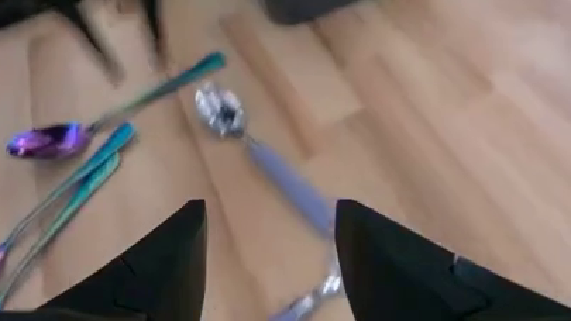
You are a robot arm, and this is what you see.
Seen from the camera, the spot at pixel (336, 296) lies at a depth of 29.1 cm.
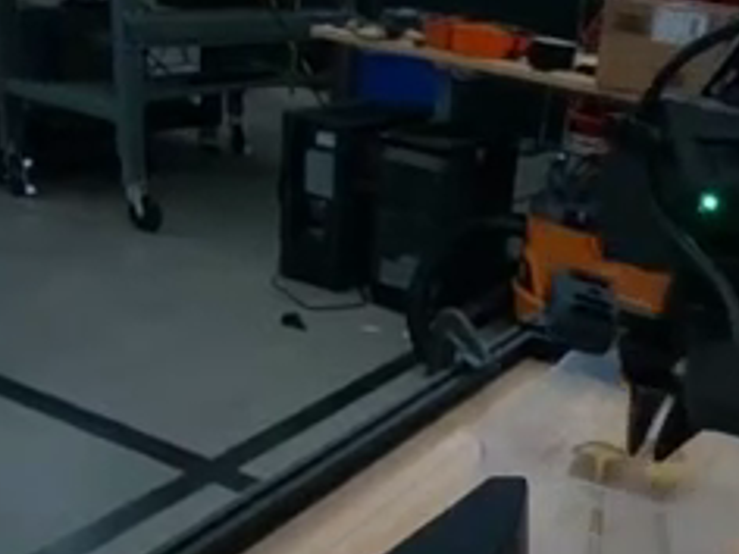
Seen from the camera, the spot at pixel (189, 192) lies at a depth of 419.3 cm.
